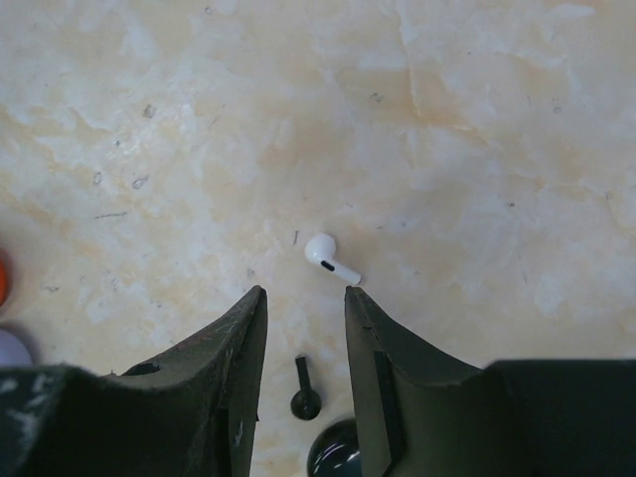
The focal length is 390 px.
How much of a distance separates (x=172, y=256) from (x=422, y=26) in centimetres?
17.8

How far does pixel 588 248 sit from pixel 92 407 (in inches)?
8.74

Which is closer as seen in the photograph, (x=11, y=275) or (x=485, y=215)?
(x=485, y=215)

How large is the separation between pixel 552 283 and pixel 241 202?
6.48 inches

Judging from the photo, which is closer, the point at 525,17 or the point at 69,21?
the point at 525,17

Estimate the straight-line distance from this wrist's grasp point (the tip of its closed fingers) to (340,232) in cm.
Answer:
6.2

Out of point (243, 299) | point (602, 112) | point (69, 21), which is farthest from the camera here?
point (69, 21)

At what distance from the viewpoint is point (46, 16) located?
213 millimetres

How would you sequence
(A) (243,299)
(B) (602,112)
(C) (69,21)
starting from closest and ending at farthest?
(A) (243,299)
(B) (602,112)
(C) (69,21)

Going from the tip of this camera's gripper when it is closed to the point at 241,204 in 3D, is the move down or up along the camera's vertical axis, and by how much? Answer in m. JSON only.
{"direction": "up", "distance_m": 0.040}

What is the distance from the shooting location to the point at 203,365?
0.08 m

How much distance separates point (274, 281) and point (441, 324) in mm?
90

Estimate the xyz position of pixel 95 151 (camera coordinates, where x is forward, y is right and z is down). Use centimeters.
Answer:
(21.4, -12.3, -5.0)

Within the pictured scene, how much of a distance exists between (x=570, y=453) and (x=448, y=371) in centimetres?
4.2

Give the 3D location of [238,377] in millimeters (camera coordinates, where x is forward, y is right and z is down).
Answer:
(86, -18, 30)

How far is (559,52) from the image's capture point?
190 mm

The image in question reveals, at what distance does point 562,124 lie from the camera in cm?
19.1

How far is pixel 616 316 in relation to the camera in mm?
193

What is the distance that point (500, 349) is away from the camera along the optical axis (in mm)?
199

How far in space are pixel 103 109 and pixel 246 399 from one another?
188 mm

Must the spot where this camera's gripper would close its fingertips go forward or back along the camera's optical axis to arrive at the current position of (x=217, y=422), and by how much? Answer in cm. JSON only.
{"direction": "back", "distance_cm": 8.1}

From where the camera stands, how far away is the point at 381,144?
199 millimetres

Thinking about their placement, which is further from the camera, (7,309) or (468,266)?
(7,309)

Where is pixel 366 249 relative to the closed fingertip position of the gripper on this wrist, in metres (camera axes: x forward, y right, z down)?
(0.054, 0.029, -0.016)

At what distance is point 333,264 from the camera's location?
19.9 centimetres

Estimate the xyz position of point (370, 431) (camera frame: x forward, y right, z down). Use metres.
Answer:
(0.090, 0.012, 0.044)

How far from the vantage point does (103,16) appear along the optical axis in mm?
210
